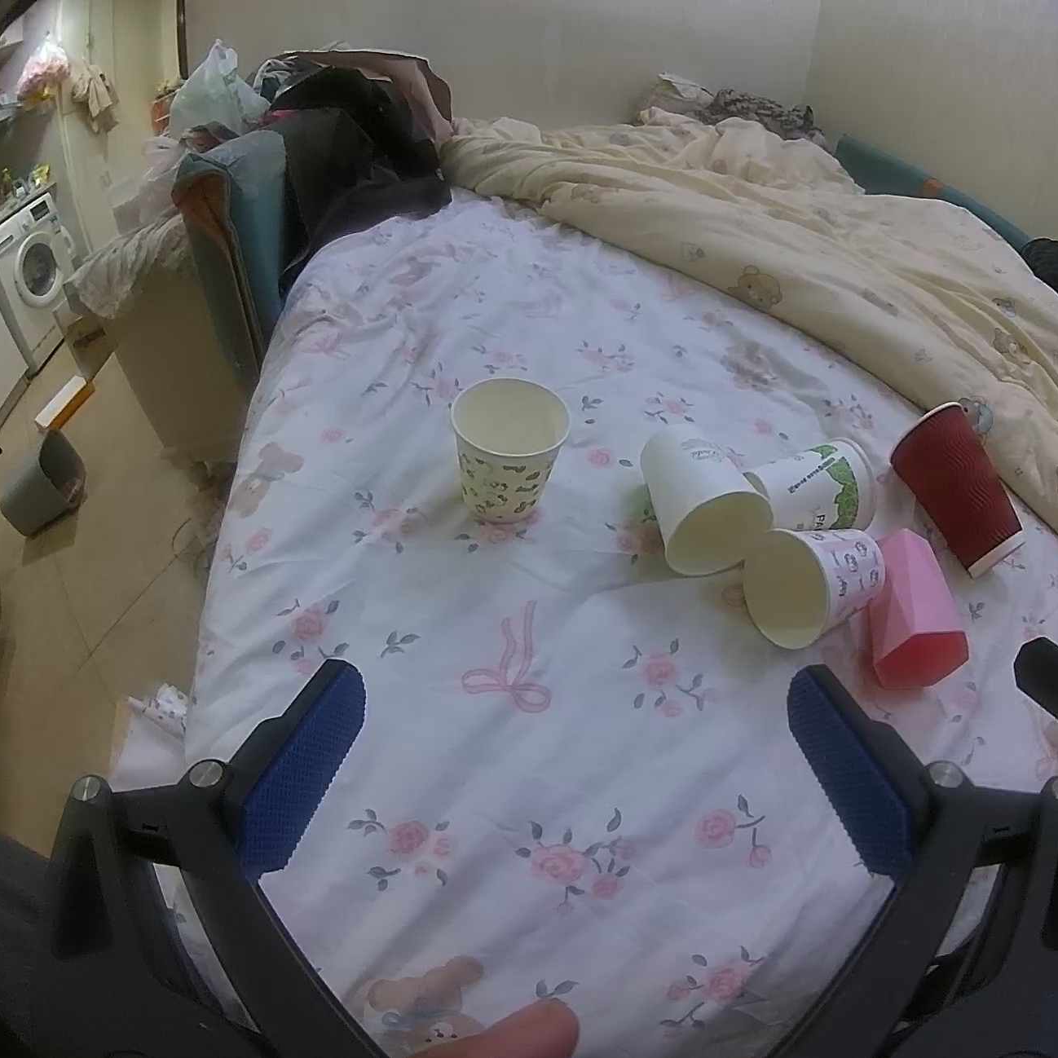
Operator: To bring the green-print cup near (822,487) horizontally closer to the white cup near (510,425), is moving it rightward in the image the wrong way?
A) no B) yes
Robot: B
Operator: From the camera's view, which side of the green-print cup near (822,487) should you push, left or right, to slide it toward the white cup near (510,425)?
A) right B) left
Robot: A
